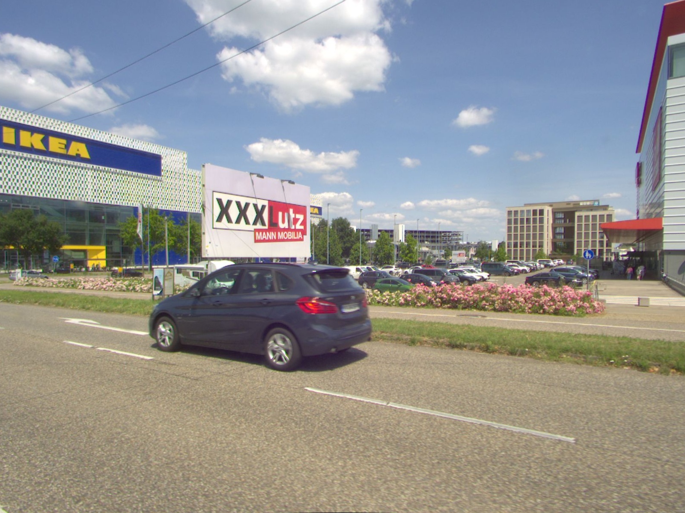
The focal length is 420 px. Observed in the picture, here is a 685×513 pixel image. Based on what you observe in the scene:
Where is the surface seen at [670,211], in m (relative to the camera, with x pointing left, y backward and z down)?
(-34.14, -44.24, -4.54)

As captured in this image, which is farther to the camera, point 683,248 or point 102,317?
point 683,248

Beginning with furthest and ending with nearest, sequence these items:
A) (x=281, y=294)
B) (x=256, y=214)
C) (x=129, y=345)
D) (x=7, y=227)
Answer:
1. (x=7, y=227)
2. (x=256, y=214)
3. (x=129, y=345)
4. (x=281, y=294)

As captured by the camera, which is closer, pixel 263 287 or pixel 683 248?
pixel 263 287

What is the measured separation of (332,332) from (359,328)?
45 centimetres

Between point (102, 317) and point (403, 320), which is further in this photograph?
point (102, 317)

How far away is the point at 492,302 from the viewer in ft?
40.9

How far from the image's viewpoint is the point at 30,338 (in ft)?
28.3

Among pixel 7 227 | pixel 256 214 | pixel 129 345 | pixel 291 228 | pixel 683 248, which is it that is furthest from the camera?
pixel 7 227

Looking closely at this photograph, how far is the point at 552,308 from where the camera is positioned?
462 inches

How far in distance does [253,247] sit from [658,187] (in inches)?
2115

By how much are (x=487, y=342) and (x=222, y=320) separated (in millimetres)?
4673

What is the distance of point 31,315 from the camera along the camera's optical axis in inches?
498

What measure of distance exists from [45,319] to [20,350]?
4.87m

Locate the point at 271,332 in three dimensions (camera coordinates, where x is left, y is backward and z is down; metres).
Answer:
(1.05, -6.18, 1.08)

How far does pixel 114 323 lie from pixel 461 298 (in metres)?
9.77

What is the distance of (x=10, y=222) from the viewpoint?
2766 inches

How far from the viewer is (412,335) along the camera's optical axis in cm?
842

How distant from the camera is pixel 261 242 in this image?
22583mm

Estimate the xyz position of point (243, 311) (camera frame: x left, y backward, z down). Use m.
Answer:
(1.55, -6.55, 0.82)

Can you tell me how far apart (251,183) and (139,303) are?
32.1 feet

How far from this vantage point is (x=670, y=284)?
137 feet

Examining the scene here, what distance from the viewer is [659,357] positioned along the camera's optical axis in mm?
6345
